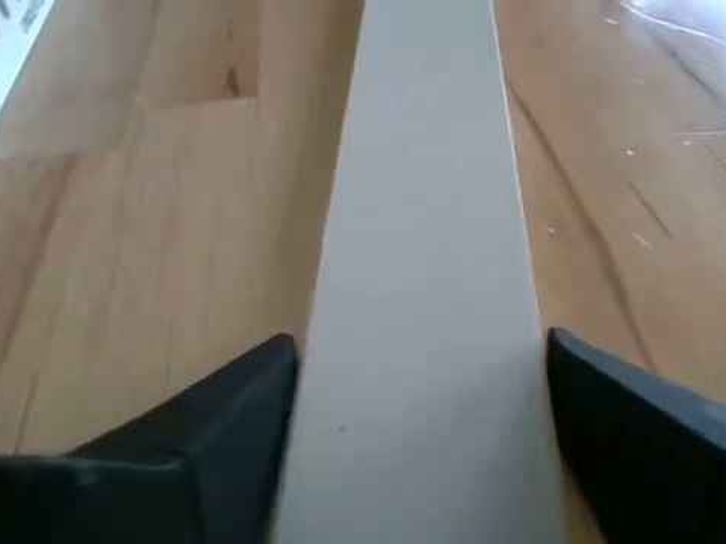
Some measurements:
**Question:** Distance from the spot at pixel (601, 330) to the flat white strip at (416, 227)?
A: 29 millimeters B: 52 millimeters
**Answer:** B

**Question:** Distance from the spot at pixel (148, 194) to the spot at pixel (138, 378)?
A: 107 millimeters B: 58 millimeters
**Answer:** B

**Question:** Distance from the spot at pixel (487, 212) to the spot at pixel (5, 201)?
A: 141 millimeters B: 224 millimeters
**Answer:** A

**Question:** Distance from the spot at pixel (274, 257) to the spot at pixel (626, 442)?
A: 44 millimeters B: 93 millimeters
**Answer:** B

